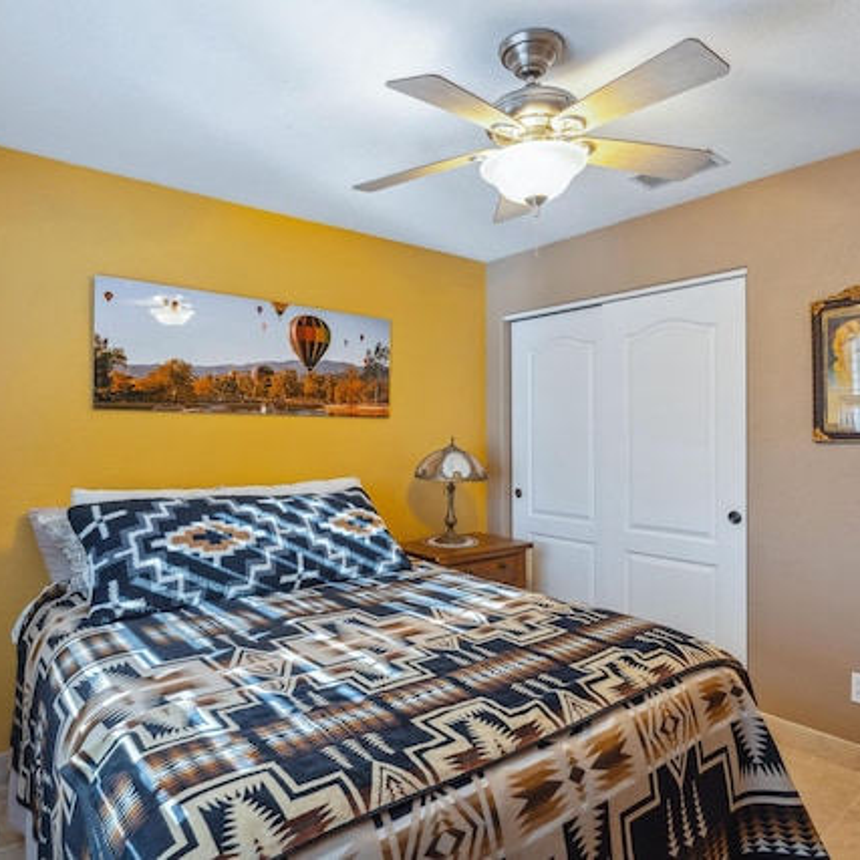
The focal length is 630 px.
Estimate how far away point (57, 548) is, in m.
2.240
